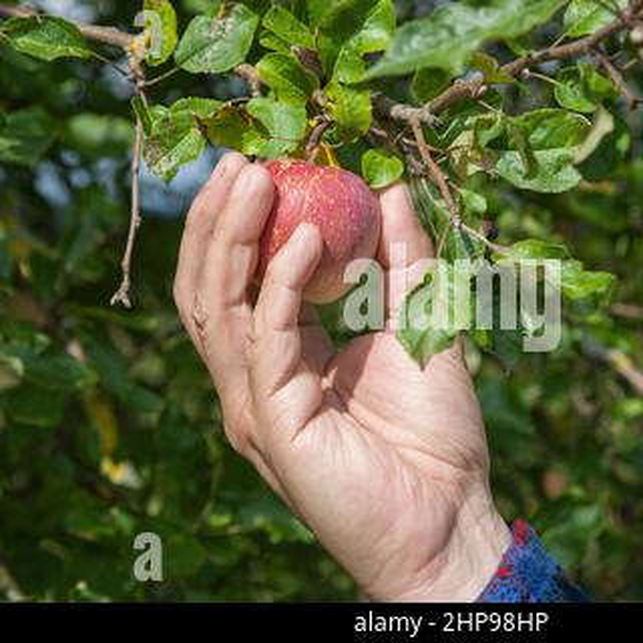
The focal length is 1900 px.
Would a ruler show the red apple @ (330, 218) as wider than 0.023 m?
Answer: Yes.
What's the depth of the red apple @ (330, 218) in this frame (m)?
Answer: Approximately 0.729 m.
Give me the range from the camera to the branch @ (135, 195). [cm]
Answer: Maybe 74.3 cm.
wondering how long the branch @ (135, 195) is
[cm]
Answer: About 9.5 cm.
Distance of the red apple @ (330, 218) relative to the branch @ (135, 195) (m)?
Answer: 0.079 m
